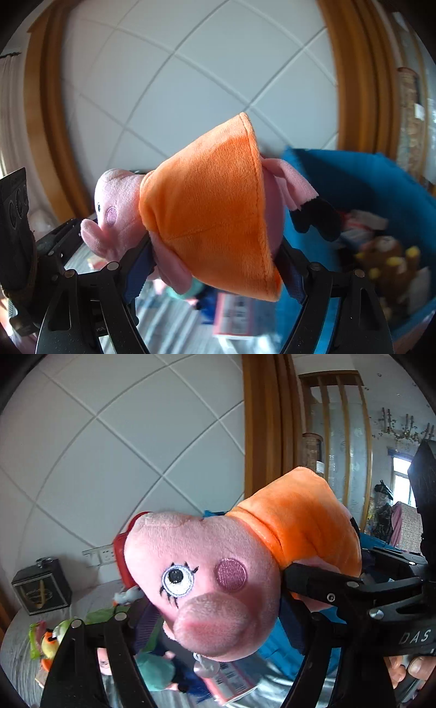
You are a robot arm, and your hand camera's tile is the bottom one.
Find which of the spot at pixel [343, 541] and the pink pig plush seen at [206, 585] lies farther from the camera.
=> spot at pixel [343, 541]
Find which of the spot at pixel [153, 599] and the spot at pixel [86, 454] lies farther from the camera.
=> spot at pixel [86, 454]
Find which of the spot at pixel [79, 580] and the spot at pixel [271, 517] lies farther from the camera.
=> spot at pixel [79, 580]
